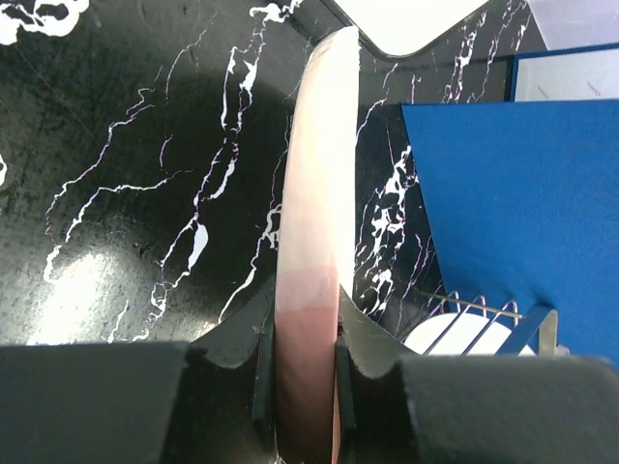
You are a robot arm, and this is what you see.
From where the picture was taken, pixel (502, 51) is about 37 centimetres away.
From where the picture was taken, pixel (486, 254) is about 32 centimetres away.
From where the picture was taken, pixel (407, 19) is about 22 centimetres away.
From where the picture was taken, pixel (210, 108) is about 21 centimetres away.
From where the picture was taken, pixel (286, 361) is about 9 centimetres away.
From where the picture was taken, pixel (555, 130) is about 23 centimetres away.
